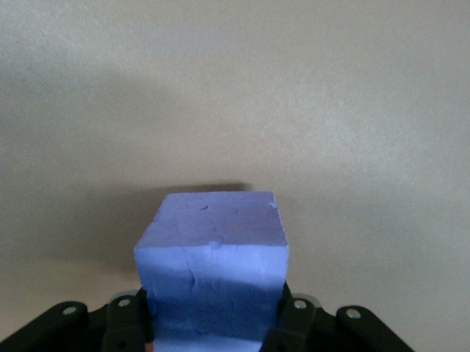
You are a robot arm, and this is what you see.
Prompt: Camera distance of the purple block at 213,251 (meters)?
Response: about 0.11 m

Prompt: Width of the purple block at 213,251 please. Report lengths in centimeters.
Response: about 6 cm

